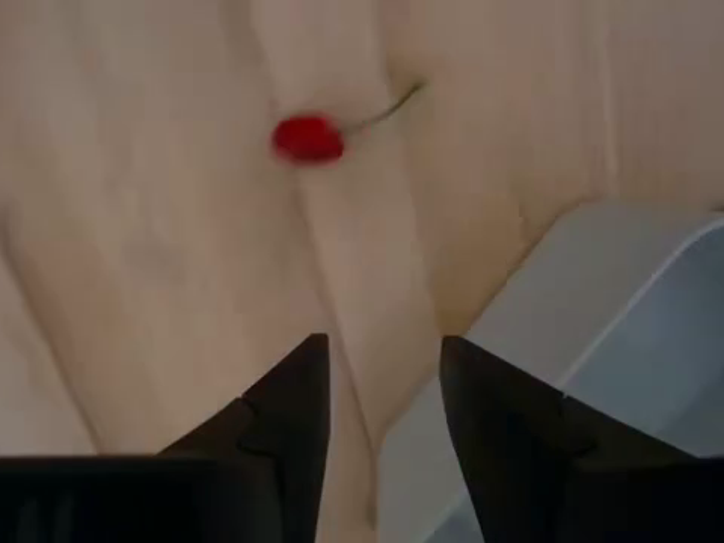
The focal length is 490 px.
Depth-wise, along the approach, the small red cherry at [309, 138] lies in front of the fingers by 4.4 in.
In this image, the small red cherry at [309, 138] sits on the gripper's left.
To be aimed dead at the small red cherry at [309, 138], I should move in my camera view up.
